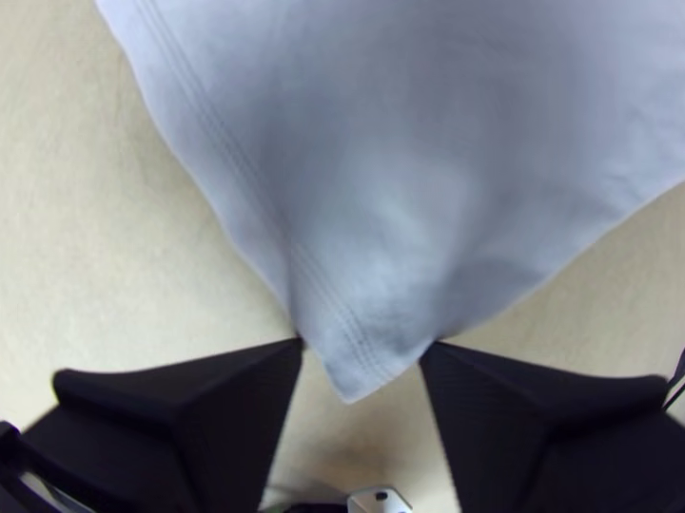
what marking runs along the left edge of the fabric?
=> parallel lines of stitching
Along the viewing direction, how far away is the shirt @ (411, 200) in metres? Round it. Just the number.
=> 0.10
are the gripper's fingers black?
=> yes, both fingers are black.
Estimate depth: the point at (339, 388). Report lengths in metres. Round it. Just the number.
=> 0.13
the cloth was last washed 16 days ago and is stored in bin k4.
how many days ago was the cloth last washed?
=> 16 days ago
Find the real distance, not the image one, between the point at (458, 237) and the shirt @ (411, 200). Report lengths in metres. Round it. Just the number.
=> 0.02
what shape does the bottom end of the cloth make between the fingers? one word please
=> triangle
